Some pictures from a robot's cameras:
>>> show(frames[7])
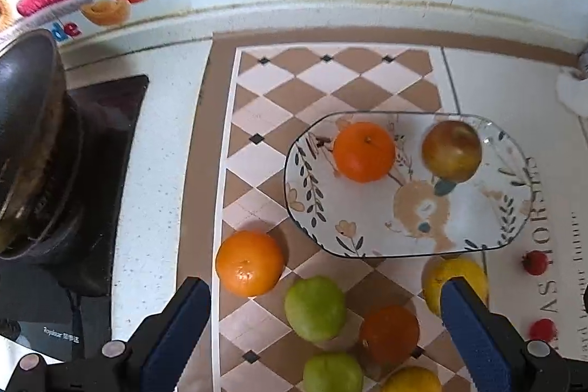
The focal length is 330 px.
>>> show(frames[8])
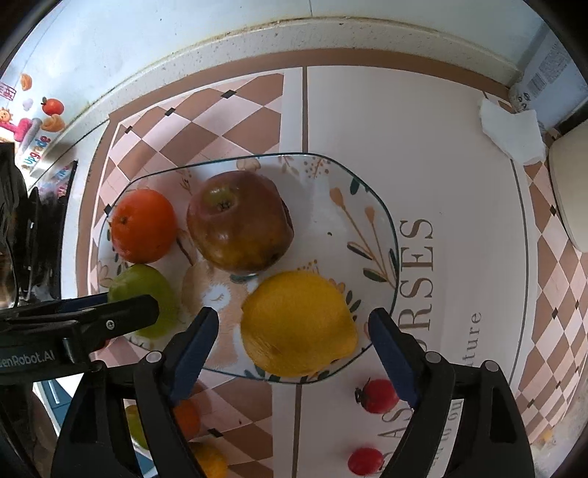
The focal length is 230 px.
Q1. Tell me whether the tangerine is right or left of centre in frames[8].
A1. left

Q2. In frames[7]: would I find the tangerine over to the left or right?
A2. right

